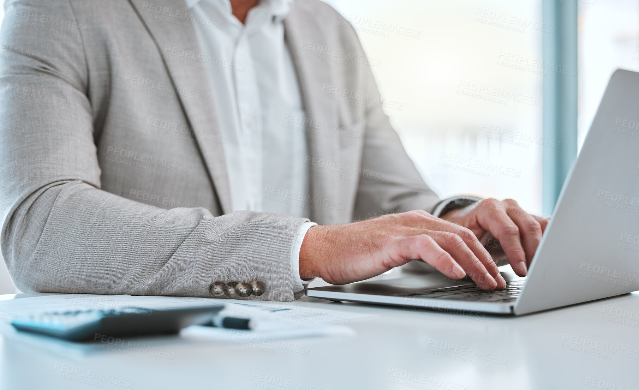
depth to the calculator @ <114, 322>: 47.0 centimeters
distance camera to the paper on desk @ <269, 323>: 52.2 centimeters
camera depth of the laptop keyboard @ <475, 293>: 67.9 centimeters
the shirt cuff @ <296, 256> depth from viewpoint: 69.9 centimeters
